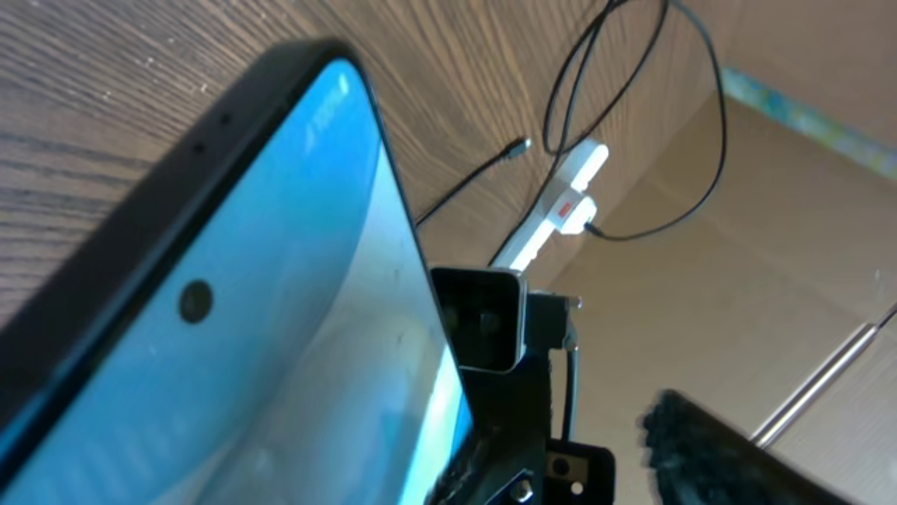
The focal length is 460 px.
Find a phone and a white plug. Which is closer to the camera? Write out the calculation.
Phone: at (303, 406), depth ≈ 5.9 cm
White plug: at (565, 209), depth ≈ 52.0 cm
Comparison: 5.9 < 52.0
Closer: phone
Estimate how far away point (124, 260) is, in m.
0.04
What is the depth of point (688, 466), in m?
0.08
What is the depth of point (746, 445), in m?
0.07
